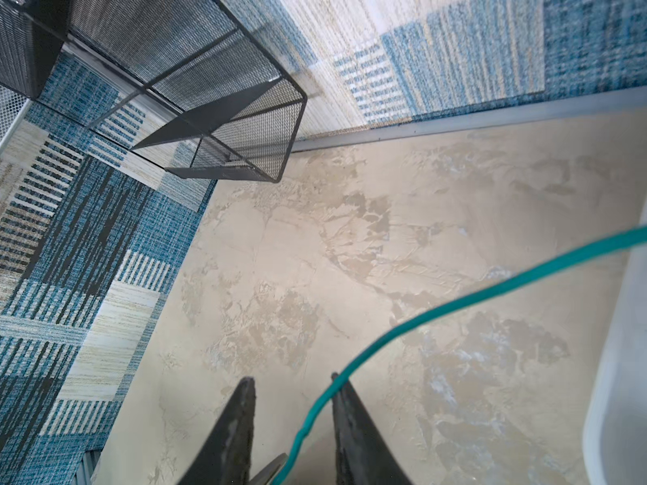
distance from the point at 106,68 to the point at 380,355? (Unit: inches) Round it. 26 in.
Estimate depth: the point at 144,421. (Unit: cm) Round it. 47 cm.
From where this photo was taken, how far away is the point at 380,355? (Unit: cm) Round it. 28 cm.
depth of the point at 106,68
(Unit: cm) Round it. 48 cm.
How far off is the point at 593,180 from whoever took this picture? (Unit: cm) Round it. 24 cm.
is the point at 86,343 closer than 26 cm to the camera No.
